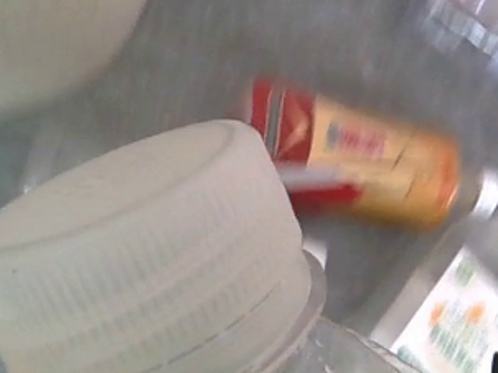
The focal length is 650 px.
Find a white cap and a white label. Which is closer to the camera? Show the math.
White cap: pixel (140, 286), depth ≈ 6.4 cm
White label: pixel (470, 319), depth ≈ 37.1 cm
Comparison: 6.4 < 37.1
Closer to the camera: white cap
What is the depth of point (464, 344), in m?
0.36
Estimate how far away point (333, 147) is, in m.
0.36
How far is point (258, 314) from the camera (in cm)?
7.0
